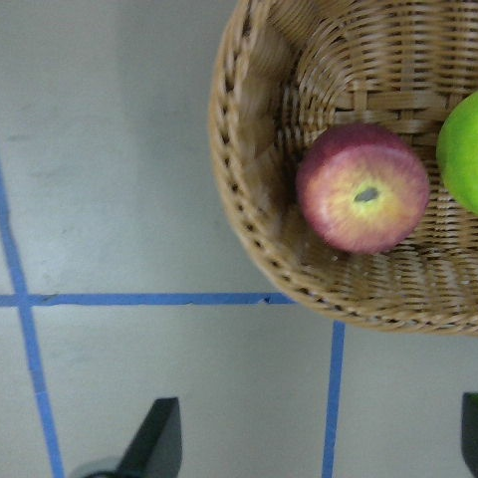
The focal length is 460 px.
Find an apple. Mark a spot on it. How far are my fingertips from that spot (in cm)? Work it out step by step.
Where the fingertips would meet: pixel (317, 405), depth: about 16.0 cm
Apple: pixel (362, 184), depth: about 24.9 cm
Ahead = object depth - fingertip depth = 24.9 - 16.0 = 8.9 cm
Right of the fingertips: about 3.1 cm
Down from the fingertips: about -8.7 cm
Straight-line distance = sqrt(ahead^2 + right^2 + down^2) = sqrt(8.9^2 + 3.1^2 + (-8.7)^2) = 12.8 cm
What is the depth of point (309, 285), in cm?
26.4
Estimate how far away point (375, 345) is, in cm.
37.3
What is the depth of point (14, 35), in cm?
27.8
